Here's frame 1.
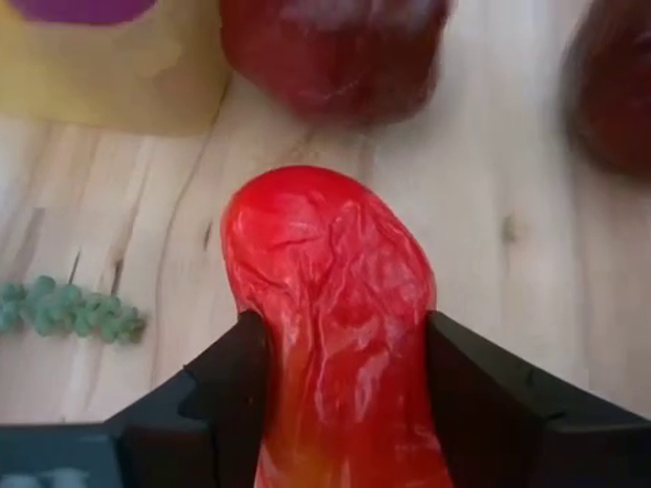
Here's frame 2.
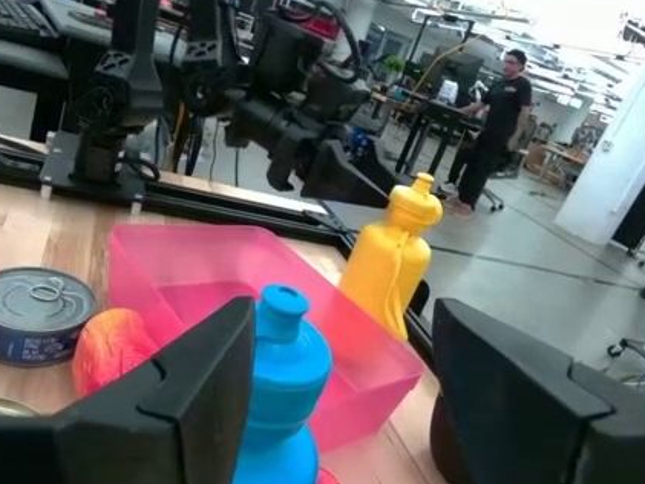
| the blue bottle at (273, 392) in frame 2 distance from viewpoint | 16 centimetres. |
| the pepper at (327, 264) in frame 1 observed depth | 10 centimetres. |
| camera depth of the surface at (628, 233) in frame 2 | 575 centimetres. |
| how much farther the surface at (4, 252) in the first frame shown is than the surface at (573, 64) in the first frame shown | 3 centimetres. |
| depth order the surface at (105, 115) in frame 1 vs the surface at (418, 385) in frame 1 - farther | The surface at (105, 115) in frame 1. |
